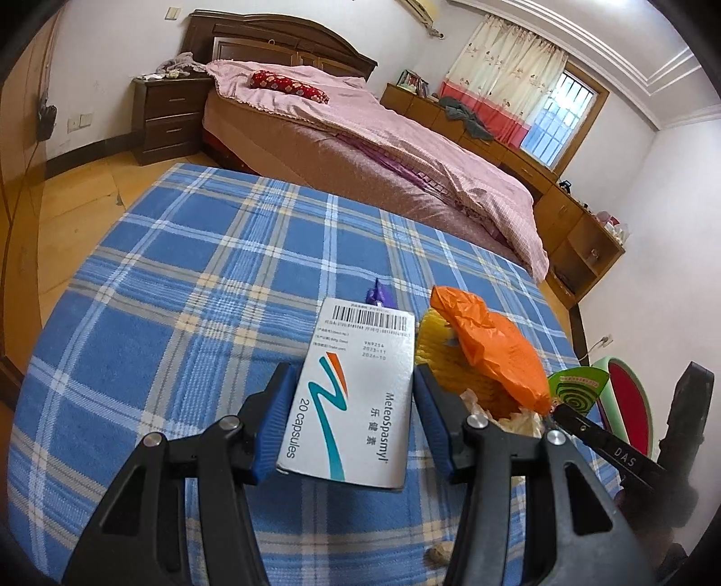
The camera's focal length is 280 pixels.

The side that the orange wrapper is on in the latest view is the right.
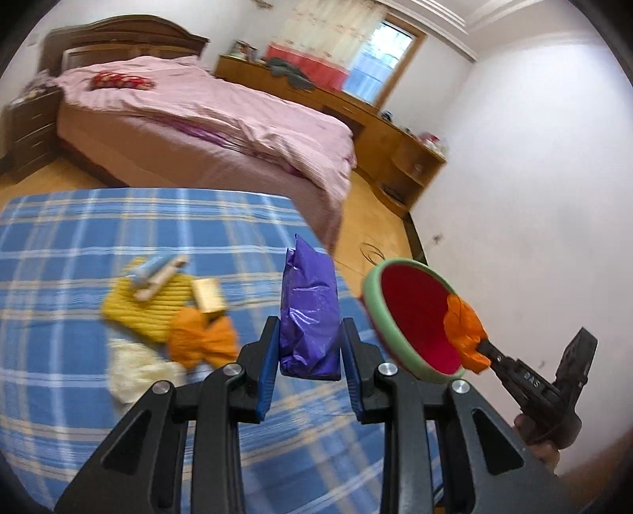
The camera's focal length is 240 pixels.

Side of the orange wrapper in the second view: left.
